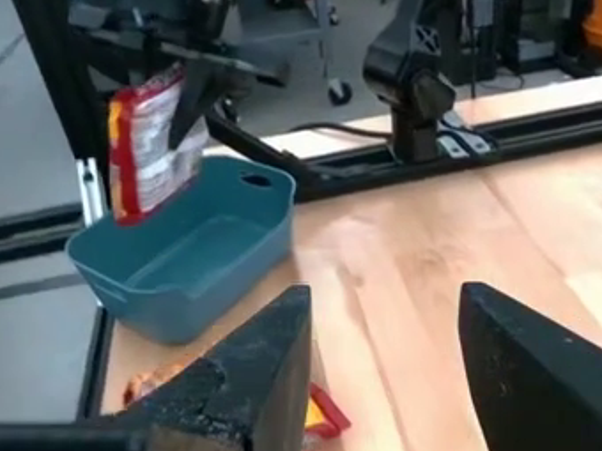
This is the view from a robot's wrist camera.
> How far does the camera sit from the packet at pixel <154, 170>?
The packet at pixel <154, 170> sits about 44.2 centimeters away.
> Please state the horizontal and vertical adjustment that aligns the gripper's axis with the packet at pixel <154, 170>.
To line the gripper up with the packet at pixel <154, 170> in its own frame, it should move 14.5 centimeters left and 7.1 centimeters down.
